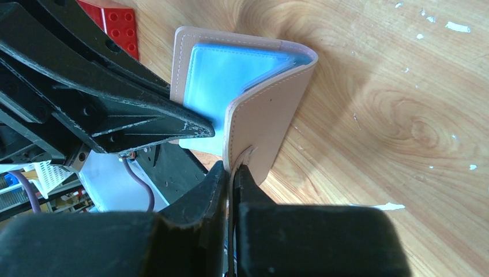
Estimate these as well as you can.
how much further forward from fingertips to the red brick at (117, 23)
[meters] 0.183 m.
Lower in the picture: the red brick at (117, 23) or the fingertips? The fingertips.
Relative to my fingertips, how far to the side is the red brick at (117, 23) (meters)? Left 0.130 m.
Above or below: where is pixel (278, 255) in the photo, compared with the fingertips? Below.
